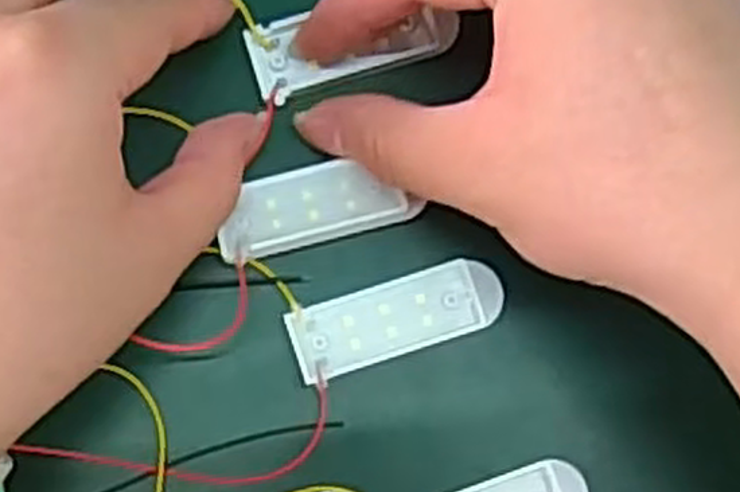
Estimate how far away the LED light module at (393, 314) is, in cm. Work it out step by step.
Edges: (293, 353), (501, 284)
True size ≈ 5.9 cm
Size in pixels = √((501 − 293)² + (353 − 284)²) = 219 px
Focal length ≈ 1070 px
Distance from the camera = focal length × true size / size in pixels = 1070 × 5.9 / 219 = 28.8 cm
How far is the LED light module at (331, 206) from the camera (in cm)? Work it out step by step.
Edges: (220, 254), (419, 202)
True size ≈ 5.5 cm
Size in pixels = √((419 − 220)² + (254 − 202)²) = 206 px
Distance from the camera = focal length × true size / size in pixels = 1070 × 5.5 / 206 = 28.6 cm
